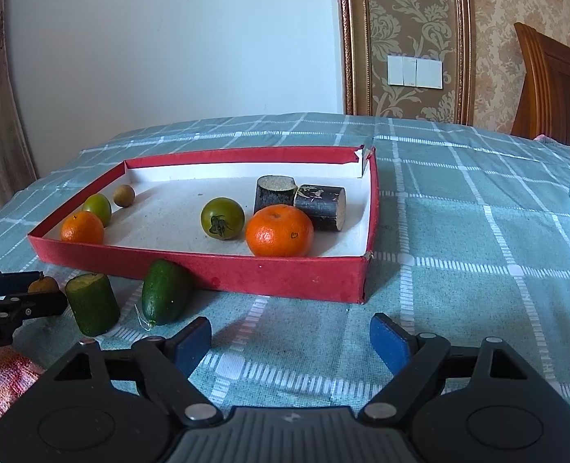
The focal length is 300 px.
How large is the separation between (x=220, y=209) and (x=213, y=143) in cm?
32.6

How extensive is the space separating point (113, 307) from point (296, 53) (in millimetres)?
875

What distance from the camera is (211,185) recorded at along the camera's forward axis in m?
0.338

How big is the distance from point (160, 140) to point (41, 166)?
2.854ft

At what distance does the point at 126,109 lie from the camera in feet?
2.918

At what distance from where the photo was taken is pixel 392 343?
11.0 cm

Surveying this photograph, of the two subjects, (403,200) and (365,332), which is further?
(403,200)

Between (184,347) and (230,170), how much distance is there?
10.68 inches

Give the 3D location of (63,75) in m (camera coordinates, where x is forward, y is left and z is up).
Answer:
(0.795, 0.816, 0.588)

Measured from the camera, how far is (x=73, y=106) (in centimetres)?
86.3

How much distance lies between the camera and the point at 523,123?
762 mm

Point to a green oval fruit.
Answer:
(166, 291)

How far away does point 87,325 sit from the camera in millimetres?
161

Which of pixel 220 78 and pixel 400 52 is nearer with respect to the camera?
pixel 400 52

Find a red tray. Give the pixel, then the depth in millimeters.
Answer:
(278, 277), 173 millimeters

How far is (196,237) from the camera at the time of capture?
0.253 m

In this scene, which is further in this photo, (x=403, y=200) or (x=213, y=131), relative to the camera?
(x=213, y=131)

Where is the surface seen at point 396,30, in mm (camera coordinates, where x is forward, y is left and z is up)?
(683, -307, 572)

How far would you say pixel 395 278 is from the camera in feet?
0.629
